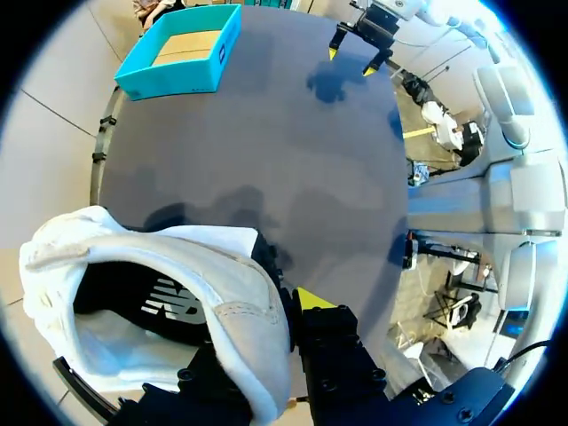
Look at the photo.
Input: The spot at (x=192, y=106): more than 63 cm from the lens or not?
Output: No
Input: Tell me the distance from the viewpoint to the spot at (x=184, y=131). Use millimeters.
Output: 409 mm
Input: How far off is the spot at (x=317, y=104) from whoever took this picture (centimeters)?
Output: 47.7 cm
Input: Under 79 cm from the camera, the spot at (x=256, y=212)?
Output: Yes
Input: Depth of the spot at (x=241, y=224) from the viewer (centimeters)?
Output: 43.7 cm
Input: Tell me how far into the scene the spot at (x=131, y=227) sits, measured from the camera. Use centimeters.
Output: 38.0 cm
